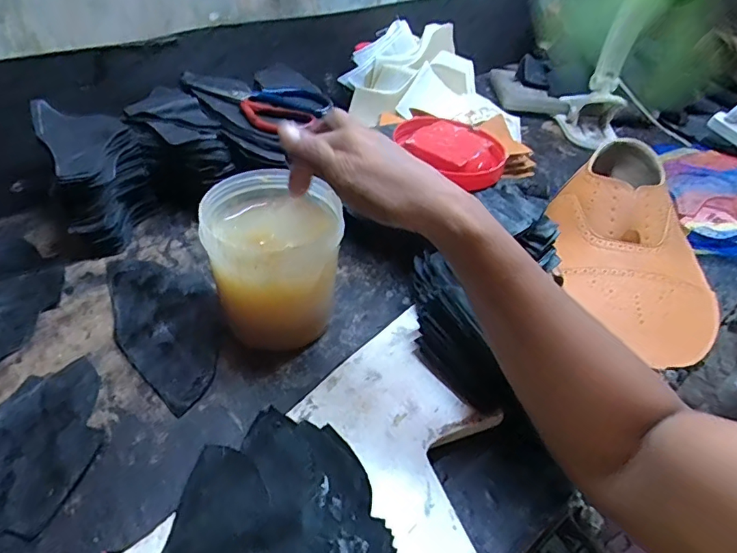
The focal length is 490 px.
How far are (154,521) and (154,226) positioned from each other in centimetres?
35.0

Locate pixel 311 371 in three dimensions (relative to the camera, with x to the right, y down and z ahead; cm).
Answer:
(-5.2, 8.7, 45.4)

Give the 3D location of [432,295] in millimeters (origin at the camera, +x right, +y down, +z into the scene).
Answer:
(56, 17, 436)

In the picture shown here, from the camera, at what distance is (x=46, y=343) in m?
0.455

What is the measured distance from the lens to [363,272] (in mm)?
558

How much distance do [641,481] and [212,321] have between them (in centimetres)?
37.6

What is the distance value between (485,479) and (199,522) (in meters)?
0.212

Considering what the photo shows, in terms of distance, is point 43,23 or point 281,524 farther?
point 43,23

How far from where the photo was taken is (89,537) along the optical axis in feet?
1.107

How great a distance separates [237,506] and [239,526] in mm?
13

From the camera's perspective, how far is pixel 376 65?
752mm

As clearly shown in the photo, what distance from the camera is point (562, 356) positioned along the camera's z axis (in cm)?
32.1

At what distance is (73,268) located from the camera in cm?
53.1

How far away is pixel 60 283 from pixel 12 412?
156 millimetres

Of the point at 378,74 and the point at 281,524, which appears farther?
the point at 378,74

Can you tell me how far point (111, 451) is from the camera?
1.260 ft

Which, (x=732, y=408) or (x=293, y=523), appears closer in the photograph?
(x=293, y=523)

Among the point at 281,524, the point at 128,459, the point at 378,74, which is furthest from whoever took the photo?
the point at 378,74

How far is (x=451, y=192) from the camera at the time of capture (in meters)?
0.314

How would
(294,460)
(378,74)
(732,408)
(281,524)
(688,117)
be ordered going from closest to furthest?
(281,524) < (294,460) < (378,74) < (688,117) < (732,408)

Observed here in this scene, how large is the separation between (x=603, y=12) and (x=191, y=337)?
2.552 ft

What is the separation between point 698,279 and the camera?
0.563 m

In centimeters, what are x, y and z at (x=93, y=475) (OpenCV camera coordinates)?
(-20.5, 14.8, 36.9)
